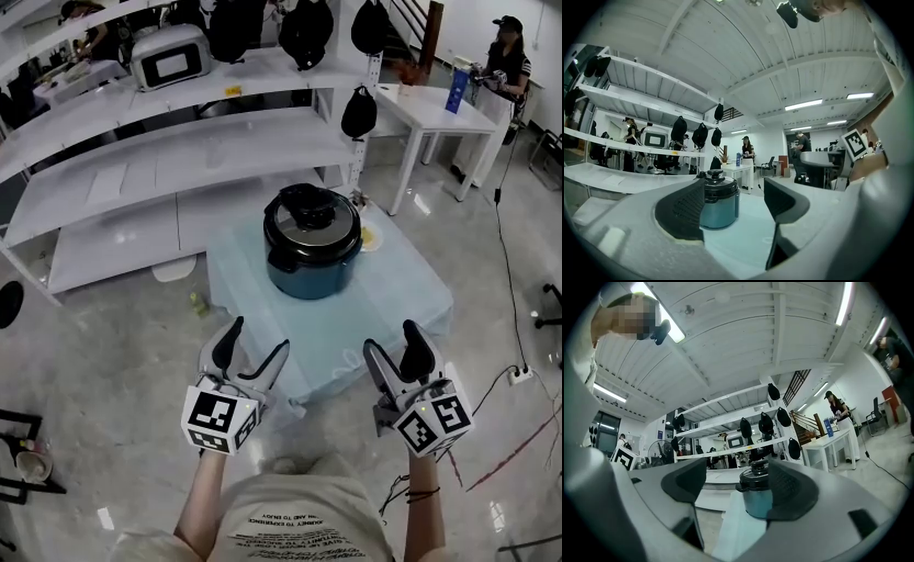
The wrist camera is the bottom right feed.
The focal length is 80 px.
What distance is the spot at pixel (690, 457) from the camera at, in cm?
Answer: 118.9cm
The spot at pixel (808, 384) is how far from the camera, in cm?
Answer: 316.6cm
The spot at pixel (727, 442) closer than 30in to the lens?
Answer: nope
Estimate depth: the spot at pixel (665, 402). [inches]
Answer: 95.4in
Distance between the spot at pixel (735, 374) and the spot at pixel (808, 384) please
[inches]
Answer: 148.2in
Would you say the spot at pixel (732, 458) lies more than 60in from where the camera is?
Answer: yep
